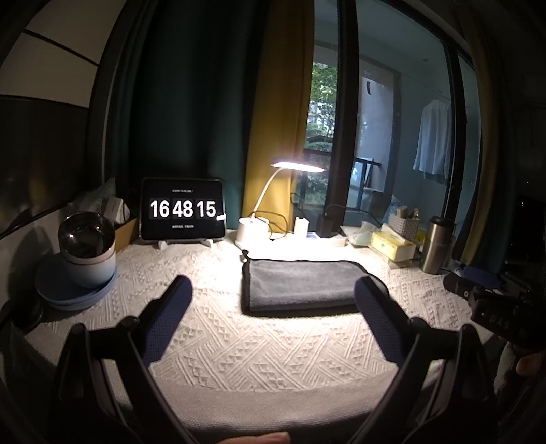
Depth check: which is nearer the camera, point (123, 290) or point (412, 112)? Format: JSON
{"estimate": "point (123, 290)"}
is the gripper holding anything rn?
no, nothing between the jaws
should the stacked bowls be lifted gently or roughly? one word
Gently
Which has the lower depth value, the tablet clock near (183, 208) or the grey towel near (300, 285)? Format: JSON
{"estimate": "grey towel"}
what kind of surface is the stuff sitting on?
table with a pale, textured cloth
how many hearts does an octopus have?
An octopus has three hearts.
If you measured straight from the tablet clock near (183, 208) to the grey towel near (300, 285) with a ruler, what would you get (m)? Format: JSON
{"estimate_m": 0.376}
What depth does the camera see the lit desk lamp near (297, 166) at (m)? Format: JSON
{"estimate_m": 0.461}
